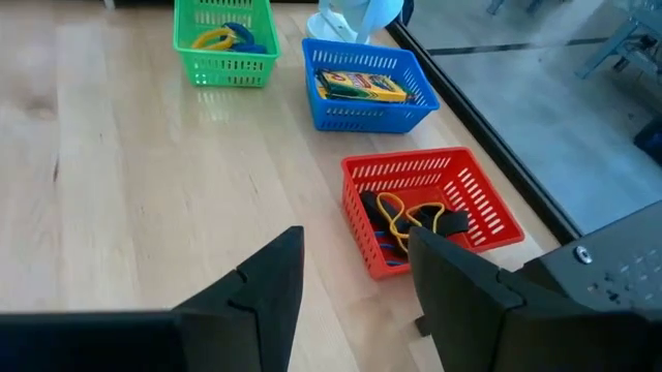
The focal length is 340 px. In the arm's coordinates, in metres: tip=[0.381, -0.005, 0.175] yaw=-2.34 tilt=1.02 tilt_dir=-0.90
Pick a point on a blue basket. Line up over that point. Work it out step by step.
Blue basket: pixel (367, 88)
Where the gripper would land: (290, 353)
Gap right in the picture ≈ 0.067 m
Gap up in the picture ≈ 0.287 m
Picture right, in the arm's axes = (cos(yaw), sin(yaw)) = (cos(-2.34), sin(-2.34)) = (-0.696, -0.718)
Picture up, in the arm's axes = (-sin(yaw), cos(yaw)) = (0.718, -0.696)
Move = gap right × picture right + gap up × picture up = 0.067 × (-0.696, -0.718) + 0.287 × (0.718, -0.696) = (0.159, -0.248) m
Target = tip + move = (0.381, -0.005) + (0.159, -0.248) = (0.540, -0.253) m
Length of the move = √(0.159² + (-0.248)²) = 0.295 m
Lined up already (within 0.02 m)? 0.295 ≥ 0.02, so no
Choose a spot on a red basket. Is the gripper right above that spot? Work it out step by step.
Red basket: pixel (424, 212)
Where the gripper would land: (290, 353)
Gap right in the picture ≈ 0.126 m
Gap up in the picture ≈ 0.134 m
Picture right, in the arm's axes = (cos(yaw), sin(yaw)) = (cos(-2.34), sin(-2.34)) = (-0.696, -0.718)
Picture up, in the arm's axes = (-sin(yaw), cos(yaw)) = (0.718, -0.696)
Move = gap right × picture right + gap up × picture up = 0.126 × (-0.696, -0.718) + 0.134 × (0.718, -0.696) = (0.009, -0.184) m
Target = tip + move = (0.381, -0.005) + (0.009, -0.184) = (0.390, -0.189) m
Length of the move = √(0.009² + (-0.184)²) = 0.184 m
Lined up (within 0.02 m)? 0.184 ≥ 0.02, so no
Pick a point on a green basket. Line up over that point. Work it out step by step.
Green basket: pixel (222, 41)
Where the gripper would land: (290, 353)
Gap right in the picture ≈ -0.118 m
Gap up in the picture ≈ 0.358 m
Picture right, in the arm's axes = (cos(yaw), sin(yaw)) = (cos(-2.34), sin(-2.34)) = (-0.696, -0.718)
Picture up, in the arm's axes = (-sin(yaw), cos(yaw)) = (0.718, -0.696)
Move = gap right × picture right + gap up × picture up = -0.118 × (-0.696, -0.718) + 0.358 × (0.718, -0.696) = (0.339, -0.164) m
Target = tip + move = (0.381, -0.005) + (0.339, -0.164) = (0.720, -0.169) m
Length of the move = √(0.339² + (-0.164)²) = 0.377 m
Lined up already (within 0.02 m)? 0.377 ≥ 0.02, so no
